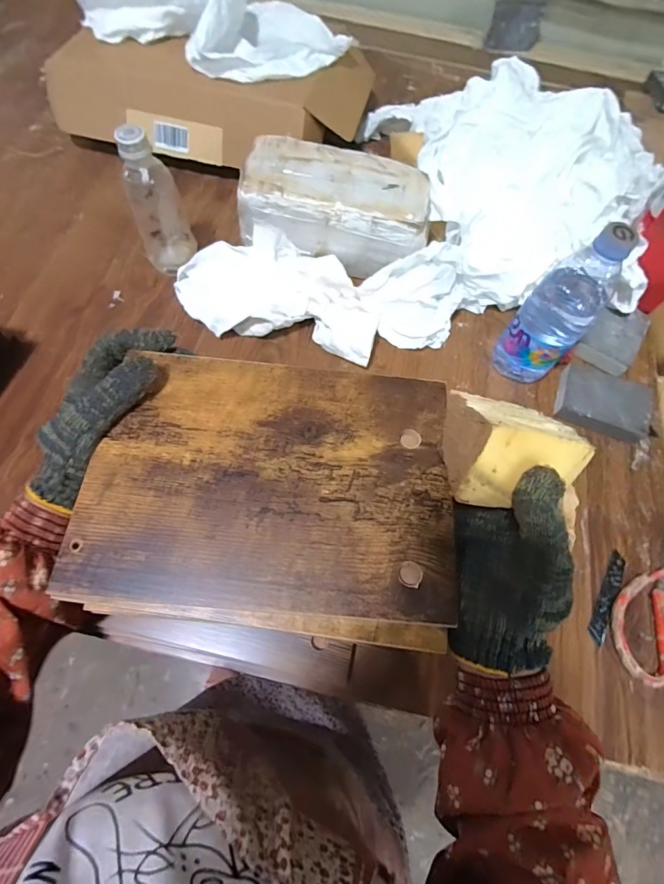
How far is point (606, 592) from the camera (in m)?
0.421
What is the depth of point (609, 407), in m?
0.488
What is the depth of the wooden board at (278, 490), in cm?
29.1
